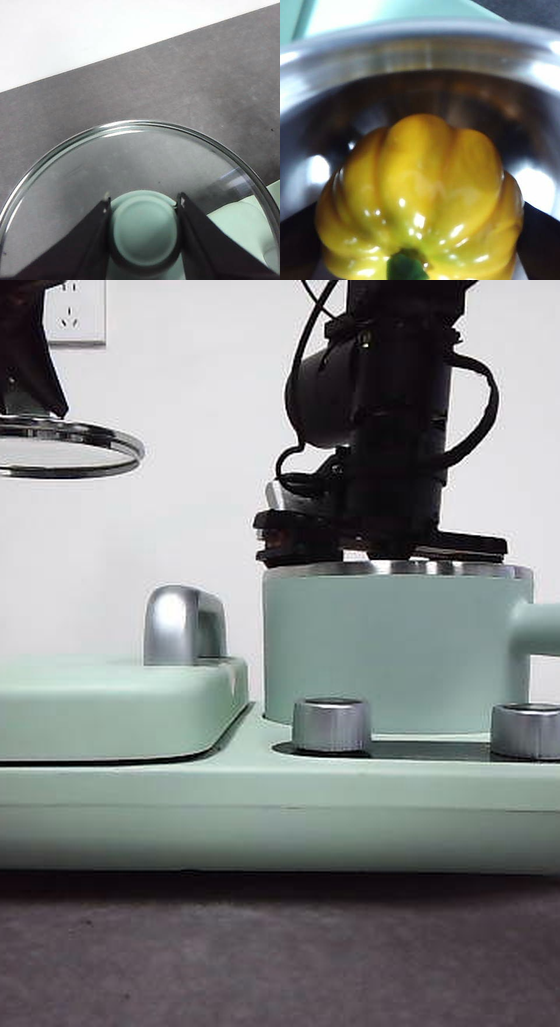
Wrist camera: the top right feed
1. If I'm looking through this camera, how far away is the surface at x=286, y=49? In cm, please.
9.6 centimetres
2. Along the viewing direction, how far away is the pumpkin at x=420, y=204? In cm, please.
7.8 centimetres
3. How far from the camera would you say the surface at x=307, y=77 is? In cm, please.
9.8 centimetres
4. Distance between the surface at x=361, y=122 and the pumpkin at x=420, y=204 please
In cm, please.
7.1 centimetres
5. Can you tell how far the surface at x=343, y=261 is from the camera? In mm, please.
87 millimetres
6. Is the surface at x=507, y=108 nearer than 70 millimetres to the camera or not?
no
